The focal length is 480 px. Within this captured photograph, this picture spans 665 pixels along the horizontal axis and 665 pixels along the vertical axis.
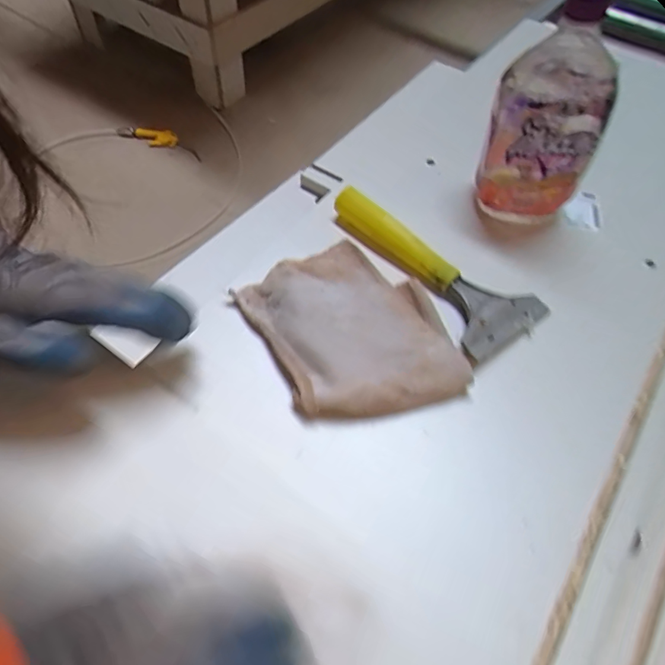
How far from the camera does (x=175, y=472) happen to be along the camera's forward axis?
318 mm

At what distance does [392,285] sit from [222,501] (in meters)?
0.231

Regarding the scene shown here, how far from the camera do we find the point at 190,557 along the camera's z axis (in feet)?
0.917

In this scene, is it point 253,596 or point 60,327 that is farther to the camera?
point 60,327

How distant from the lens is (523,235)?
0.485 metres

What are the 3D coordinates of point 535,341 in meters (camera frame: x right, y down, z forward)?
(0.172, 0.007, 0.407)

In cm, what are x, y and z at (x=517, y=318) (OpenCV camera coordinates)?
(15.9, -1.2, 41.1)

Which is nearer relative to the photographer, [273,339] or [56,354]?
[56,354]

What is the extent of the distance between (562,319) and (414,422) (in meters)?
0.175

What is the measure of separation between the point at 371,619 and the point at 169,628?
0.107 meters

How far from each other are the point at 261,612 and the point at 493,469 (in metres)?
0.181

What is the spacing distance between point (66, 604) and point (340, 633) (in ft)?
0.467

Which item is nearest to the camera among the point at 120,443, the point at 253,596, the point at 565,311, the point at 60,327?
the point at 253,596

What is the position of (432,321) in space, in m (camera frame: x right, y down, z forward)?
(0.085, -0.010, 0.405)

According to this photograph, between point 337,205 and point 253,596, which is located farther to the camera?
point 337,205

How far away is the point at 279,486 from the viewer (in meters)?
0.322

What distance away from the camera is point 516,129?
0.420 metres

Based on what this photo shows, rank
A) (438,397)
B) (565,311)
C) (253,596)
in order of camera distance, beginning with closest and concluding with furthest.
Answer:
(253,596), (438,397), (565,311)

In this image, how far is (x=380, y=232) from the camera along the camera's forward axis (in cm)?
44.8

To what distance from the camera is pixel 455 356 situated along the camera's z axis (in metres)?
0.379

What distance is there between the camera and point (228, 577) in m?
0.273

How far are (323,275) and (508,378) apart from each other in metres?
0.179

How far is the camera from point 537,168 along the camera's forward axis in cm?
43.7
